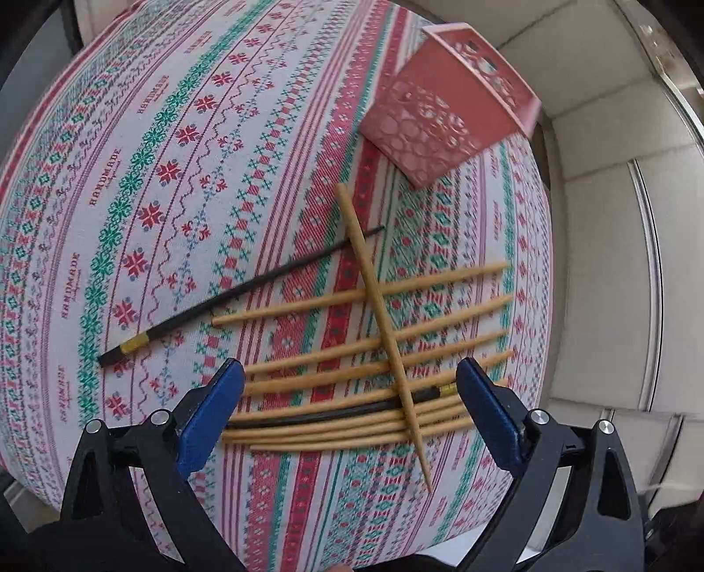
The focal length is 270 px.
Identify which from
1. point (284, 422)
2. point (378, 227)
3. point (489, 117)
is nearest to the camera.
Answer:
point (489, 117)

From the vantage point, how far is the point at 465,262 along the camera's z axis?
0.190 metres

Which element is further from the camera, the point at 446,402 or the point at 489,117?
the point at 446,402

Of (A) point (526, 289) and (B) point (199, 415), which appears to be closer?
(B) point (199, 415)

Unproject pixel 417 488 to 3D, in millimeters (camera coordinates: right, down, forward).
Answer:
(51, 154, 166)

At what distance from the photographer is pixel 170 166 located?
12.0 centimetres

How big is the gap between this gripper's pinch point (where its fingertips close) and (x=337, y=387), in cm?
2.9

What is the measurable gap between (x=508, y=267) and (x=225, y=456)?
25.6 cm

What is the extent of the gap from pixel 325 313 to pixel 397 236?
6.7cm

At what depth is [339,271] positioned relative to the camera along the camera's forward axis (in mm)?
154

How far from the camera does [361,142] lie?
0.165 metres

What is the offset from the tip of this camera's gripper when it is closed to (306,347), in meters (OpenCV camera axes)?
(-0.024, -0.003, 0.014)

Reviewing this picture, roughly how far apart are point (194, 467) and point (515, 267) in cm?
26.1

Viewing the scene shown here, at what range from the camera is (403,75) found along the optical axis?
0.115 metres

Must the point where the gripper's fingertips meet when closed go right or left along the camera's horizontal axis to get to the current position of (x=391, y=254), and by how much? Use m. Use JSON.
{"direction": "right", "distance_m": 0.025}

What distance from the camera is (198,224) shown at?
12.7 cm

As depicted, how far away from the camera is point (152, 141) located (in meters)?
0.115

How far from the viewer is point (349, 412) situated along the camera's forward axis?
0.147 m

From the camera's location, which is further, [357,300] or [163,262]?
[357,300]

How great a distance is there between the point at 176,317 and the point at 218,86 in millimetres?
152

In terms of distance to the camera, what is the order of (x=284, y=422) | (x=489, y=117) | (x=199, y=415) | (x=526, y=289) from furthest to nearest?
(x=526, y=289), (x=284, y=422), (x=489, y=117), (x=199, y=415)

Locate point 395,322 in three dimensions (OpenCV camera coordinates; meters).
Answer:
(0.027, 0.020, 0.165)

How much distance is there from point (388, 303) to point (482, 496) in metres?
0.235

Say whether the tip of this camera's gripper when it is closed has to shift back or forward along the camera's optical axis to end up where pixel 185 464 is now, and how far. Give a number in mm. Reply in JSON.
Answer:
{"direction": "back", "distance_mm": 75}

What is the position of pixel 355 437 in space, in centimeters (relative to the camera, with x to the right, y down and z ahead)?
(0.2, 9.0, 14.8)

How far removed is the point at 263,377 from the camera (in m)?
0.135

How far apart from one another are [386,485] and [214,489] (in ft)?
0.382
